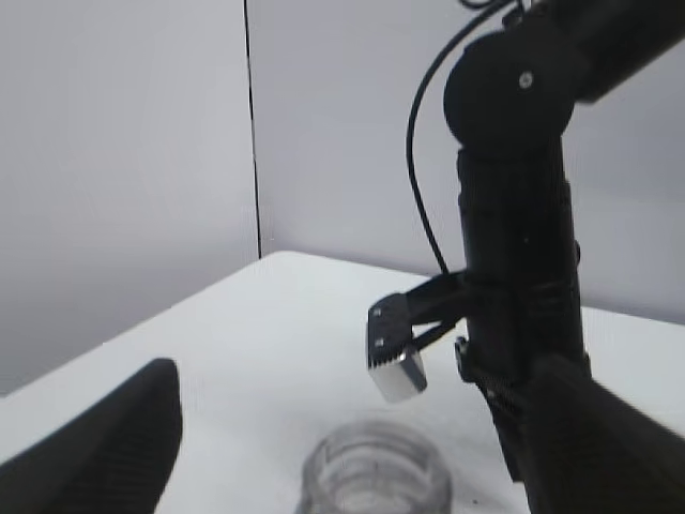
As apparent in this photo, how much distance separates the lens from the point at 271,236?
83.3 cm

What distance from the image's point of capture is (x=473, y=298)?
0.27m

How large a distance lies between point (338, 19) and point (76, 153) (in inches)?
13.84

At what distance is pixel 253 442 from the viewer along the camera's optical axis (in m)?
0.37

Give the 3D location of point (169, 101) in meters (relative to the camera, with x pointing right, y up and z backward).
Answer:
(-0.222, 0.177, -0.679)

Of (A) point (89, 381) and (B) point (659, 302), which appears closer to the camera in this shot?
(A) point (89, 381)

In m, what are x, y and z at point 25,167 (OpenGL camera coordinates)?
(-0.328, 0.074, -0.550)

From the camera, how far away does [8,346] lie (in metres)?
0.57

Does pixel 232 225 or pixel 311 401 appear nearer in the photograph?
pixel 311 401

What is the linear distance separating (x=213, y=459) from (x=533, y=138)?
285 millimetres

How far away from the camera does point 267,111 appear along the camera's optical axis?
77.0 centimetres

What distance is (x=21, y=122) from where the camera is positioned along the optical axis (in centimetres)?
53.9

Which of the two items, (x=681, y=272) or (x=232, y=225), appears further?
(x=232, y=225)

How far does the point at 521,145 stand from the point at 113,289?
0.58 meters

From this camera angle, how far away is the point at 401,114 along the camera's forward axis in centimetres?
65.7

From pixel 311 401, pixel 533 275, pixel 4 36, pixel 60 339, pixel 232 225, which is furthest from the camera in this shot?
pixel 232 225

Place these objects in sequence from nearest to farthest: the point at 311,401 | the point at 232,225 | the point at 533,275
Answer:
the point at 533,275 → the point at 311,401 → the point at 232,225

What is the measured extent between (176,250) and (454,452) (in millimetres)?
497

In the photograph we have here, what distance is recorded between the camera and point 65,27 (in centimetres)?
55.8

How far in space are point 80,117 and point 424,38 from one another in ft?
1.31

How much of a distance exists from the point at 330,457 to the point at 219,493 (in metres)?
0.07

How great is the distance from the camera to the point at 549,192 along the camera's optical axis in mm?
238

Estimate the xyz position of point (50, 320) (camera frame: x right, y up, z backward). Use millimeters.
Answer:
(-331, -92, -602)
